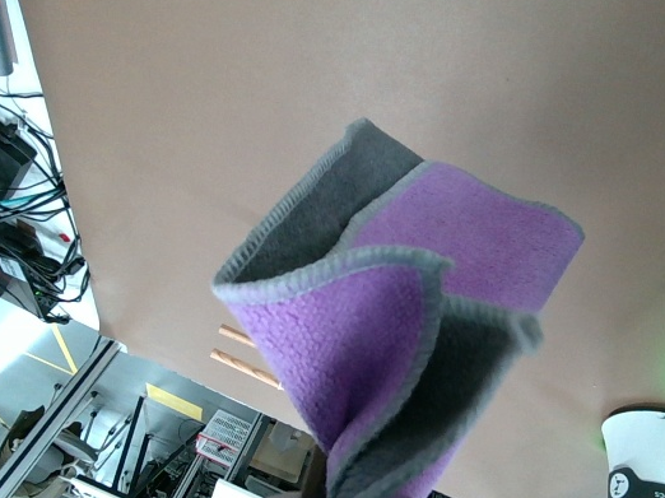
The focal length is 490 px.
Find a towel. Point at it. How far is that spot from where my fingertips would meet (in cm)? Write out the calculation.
Where the fingertips would meet: at (345, 468), depth ~ 16.4 cm
Towel: at (390, 287), depth ~ 12.4 cm
Forward = object depth - fingertip depth = 12.4 - 16.4 = -4.0 cm
Right of the fingertips ~ 1.4 cm
Down from the fingertips ~ -6.0 cm
Total distance = sqrt(forward**2 + right**2 + down**2) = sqrt((-4.0)**2 + 1.4**2 + (-6.0)**2) = 7.3 cm
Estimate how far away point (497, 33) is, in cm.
42.8
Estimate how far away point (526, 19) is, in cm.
41.2
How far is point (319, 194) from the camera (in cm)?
15.7
